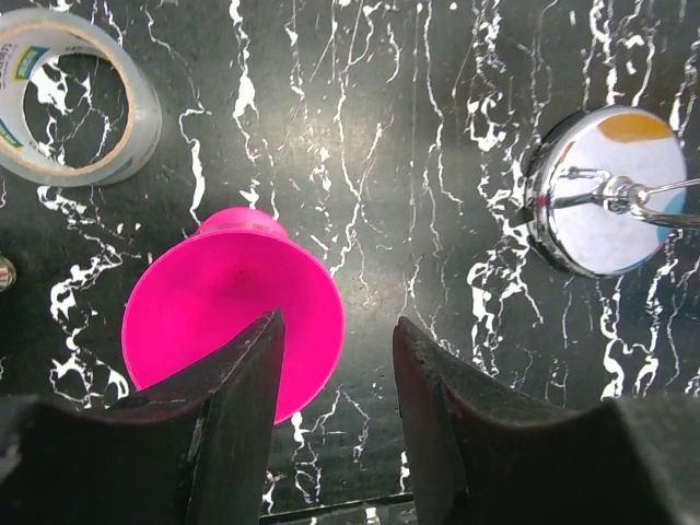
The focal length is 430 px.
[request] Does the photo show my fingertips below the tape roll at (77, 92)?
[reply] yes
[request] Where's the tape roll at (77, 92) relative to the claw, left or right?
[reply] left
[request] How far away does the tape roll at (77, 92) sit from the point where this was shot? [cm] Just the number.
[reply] 27.7
